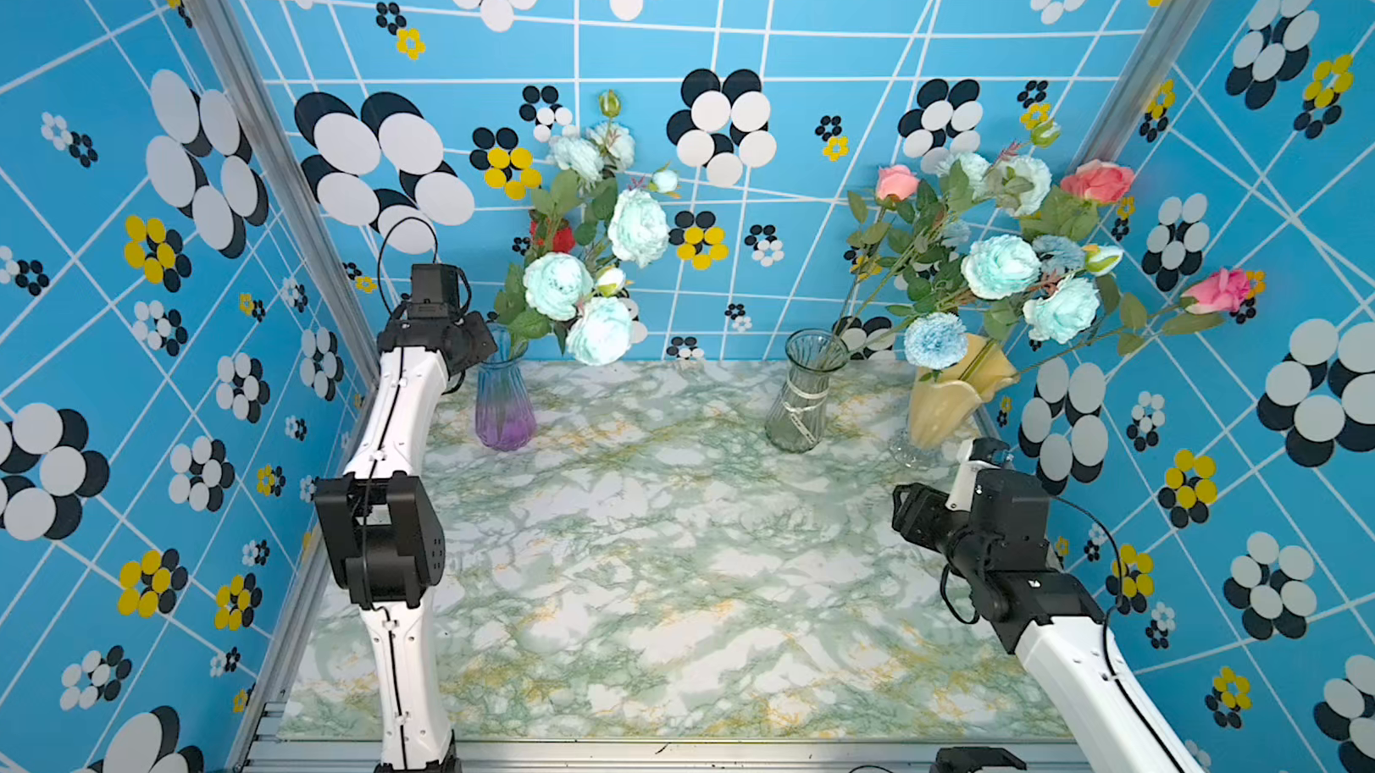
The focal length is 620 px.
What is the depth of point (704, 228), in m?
1.042
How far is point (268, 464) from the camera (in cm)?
92.8
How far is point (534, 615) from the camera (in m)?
0.920
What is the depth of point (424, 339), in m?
0.696
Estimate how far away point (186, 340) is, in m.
0.761
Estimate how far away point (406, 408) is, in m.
0.634
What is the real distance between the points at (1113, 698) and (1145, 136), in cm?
77.6
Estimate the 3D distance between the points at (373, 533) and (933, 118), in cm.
91.9
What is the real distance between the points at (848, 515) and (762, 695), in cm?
33.5
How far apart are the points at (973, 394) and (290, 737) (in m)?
1.047
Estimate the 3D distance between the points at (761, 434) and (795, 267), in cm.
30.3
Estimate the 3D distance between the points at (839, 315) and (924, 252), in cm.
29.1
